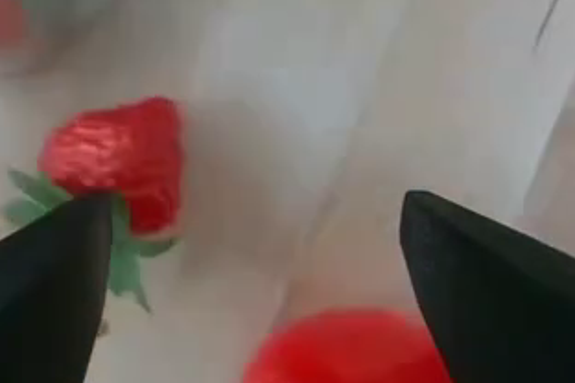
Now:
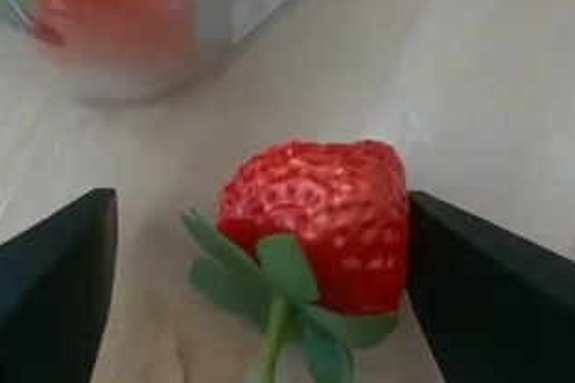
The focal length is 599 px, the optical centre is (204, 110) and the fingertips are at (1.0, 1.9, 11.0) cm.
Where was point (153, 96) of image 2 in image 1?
[20, 72]
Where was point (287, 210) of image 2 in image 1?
[72, 165]
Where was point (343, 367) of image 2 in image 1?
[129, 269]
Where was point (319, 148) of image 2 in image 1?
[103, 114]
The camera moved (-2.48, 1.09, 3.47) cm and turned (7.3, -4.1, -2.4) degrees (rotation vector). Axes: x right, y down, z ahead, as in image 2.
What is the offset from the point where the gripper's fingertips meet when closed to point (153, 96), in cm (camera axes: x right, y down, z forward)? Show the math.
Match in image 1: (20, 72)
Lens distortion: small
Corrected for the turn = (20, 72) rotated by (-7.3, 4.1, 2.4) degrees = (66, 142)
Parallax in x = 66 − 153 = -87 px
Pixels from centre = 66 − 204 = -138 px
Depth = (focal length × move right − pixels from centre × move ahead) / parallax = (599 × (-2.48) − (-138) × 3.47) / (-87) = (-1485.52 − (-478.86)) / (-87) = -1006.66 / (-87) = 11.6 cm
Right of the camera = (x − centre x) × depth / focal length = (153 − 204) × 11.6 / 599 = -1.0 cm
Down from the camera = (y − centre y) × depth / focal length = (96 − 110) × 11.6 / 599 = -0.3 cm
Offset = (right, down, depth) − fingertips = (-1.0, -0.3, 11.6) − (1.0, 1.9, 11.0) = (-2.0, -2.2, 0.6) cm
Would the fingertips close on that exact spot? no
